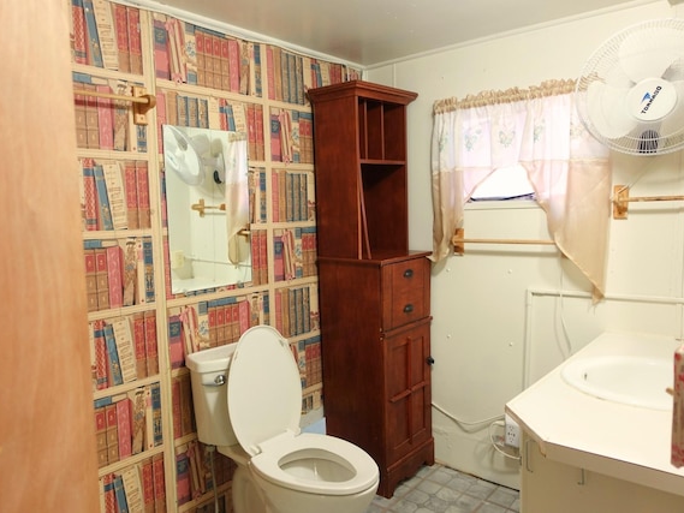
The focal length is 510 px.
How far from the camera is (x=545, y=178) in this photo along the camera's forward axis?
93.6 inches

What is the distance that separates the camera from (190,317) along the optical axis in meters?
2.12

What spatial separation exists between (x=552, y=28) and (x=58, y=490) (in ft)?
8.32

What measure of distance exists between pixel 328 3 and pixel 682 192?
5.27ft

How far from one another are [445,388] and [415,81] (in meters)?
1.71

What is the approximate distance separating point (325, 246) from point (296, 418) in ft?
2.90

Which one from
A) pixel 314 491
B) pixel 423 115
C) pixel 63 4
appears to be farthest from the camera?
pixel 423 115

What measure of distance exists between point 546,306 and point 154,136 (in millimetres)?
1922

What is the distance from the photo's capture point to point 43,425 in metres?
0.56

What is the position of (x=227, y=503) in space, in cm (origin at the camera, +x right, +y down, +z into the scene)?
(-52, 112, 228)

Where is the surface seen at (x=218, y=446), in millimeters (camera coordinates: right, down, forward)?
(-519, 794, 2101)

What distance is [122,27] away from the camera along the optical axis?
184 cm

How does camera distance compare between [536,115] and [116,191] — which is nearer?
[116,191]

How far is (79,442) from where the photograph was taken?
61 centimetres

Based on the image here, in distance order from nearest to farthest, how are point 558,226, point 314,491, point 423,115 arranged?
point 314,491 < point 558,226 < point 423,115

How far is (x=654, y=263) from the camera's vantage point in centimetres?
216

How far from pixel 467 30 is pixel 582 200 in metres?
0.96

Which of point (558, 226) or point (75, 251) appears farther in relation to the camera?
point (558, 226)

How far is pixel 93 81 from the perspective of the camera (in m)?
1.78

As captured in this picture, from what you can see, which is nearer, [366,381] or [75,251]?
[75,251]

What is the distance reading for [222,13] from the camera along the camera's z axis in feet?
6.84

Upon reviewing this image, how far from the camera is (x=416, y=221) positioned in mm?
2865

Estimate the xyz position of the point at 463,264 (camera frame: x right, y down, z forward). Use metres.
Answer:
(0.64, 0.04, 2.70)
